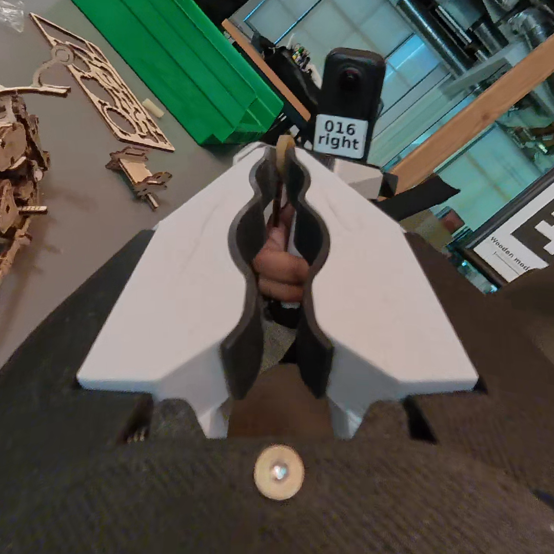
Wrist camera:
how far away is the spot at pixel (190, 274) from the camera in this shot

8.5 centimeters, roughly.

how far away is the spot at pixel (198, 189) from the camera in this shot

42.3 centimeters, roughly.

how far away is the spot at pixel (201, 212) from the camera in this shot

10.0 centimeters, roughly.

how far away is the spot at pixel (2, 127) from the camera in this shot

17.1 centimeters, roughly.

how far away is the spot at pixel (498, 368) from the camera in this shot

7.0 centimeters, roughly.

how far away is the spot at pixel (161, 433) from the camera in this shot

6.4 centimeters, roughly.

